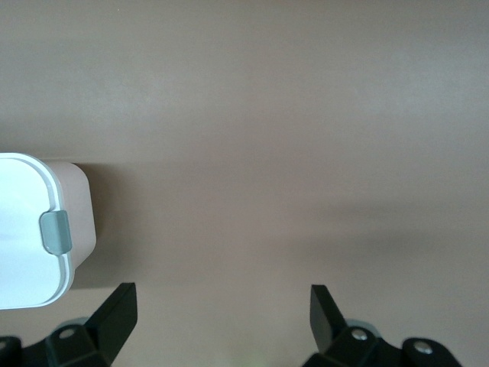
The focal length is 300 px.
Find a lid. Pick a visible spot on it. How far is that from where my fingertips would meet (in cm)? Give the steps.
Where the fingertips would meet: pixel (226, 292), depth ≈ 16.4 cm
Lid: pixel (36, 269), depth ≈ 44.2 cm
Ahead = object depth - fingertip depth = 44.2 - 16.4 = 27.8 cm
Right of the fingertips ≈ -30.7 cm
Down from the fingertips ≈ 6.8 cm
Distance = √(ahead² + right² + down²) = √(27.8² + (-30.7)² + 6.8²) = 42.0 cm
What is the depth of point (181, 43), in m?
0.535
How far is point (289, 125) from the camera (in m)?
0.562
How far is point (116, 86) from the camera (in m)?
0.546
